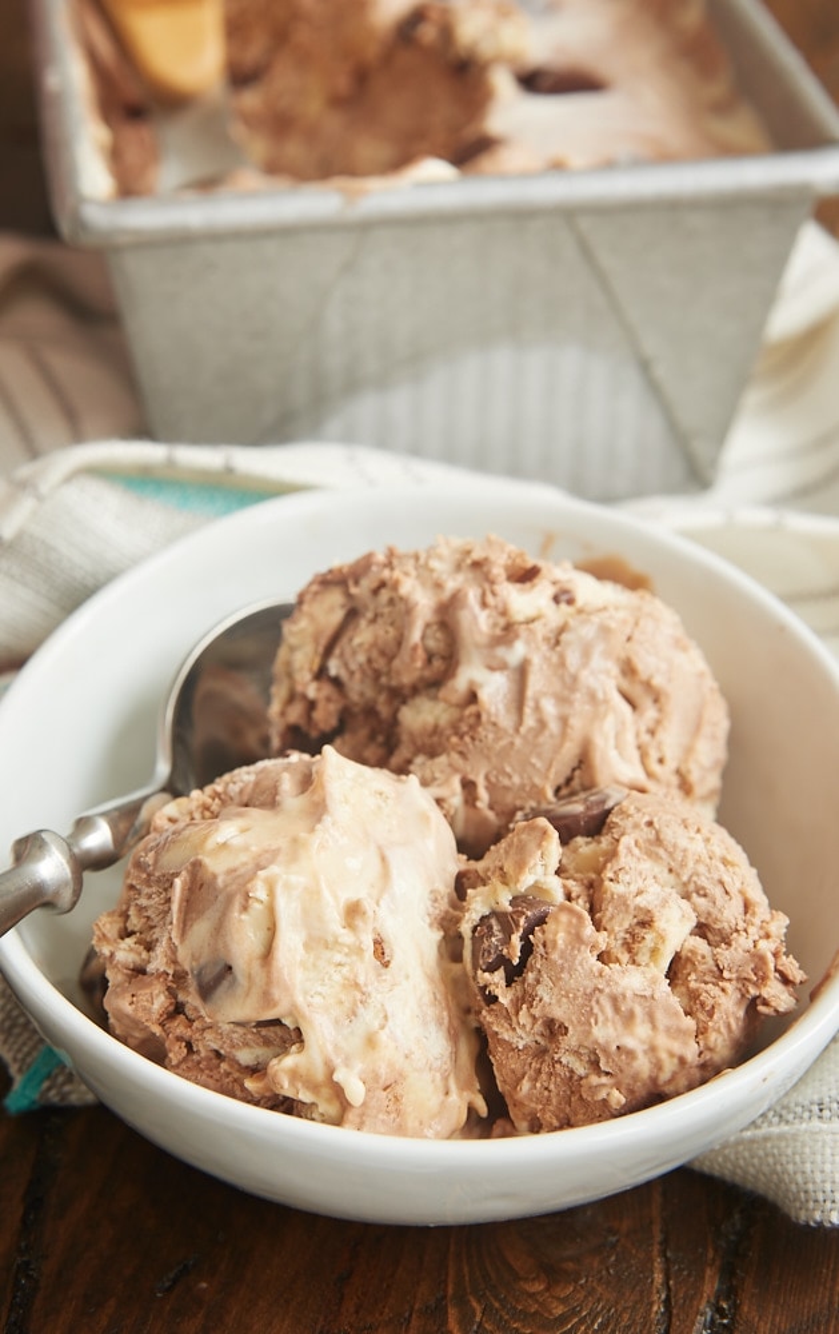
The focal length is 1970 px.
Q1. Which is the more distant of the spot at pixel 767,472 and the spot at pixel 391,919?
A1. the spot at pixel 767,472

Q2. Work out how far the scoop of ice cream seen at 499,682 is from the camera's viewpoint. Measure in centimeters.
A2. 29.6 centimetres

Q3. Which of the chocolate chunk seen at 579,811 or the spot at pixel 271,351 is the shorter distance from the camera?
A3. the chocolate chunk seen at 579,811

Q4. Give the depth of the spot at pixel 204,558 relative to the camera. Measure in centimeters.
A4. 33.7 centimetres

